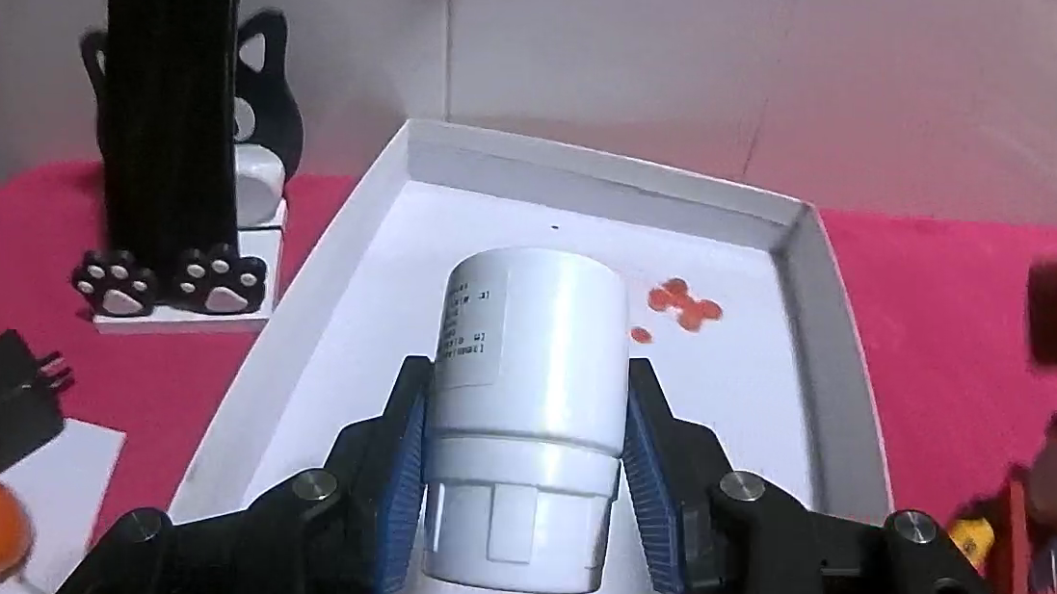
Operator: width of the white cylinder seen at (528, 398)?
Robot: 3 centimetres
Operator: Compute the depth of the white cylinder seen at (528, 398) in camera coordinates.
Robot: 9 centimetres
